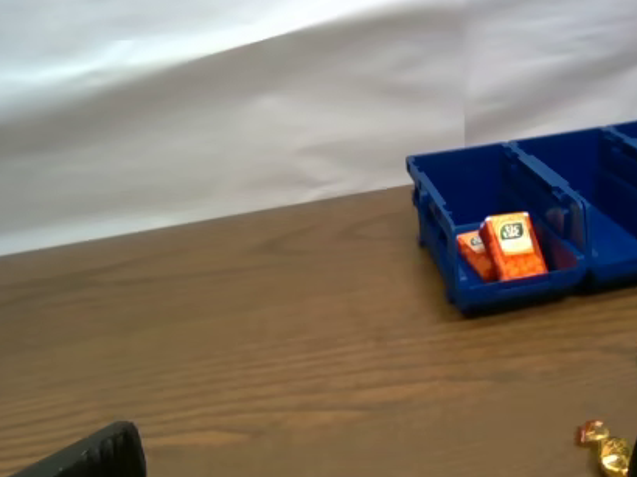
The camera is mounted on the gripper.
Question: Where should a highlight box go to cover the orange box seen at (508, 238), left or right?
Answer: Right.

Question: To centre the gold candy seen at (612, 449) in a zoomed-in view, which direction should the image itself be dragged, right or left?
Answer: Left.

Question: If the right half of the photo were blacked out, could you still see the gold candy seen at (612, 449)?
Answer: No.

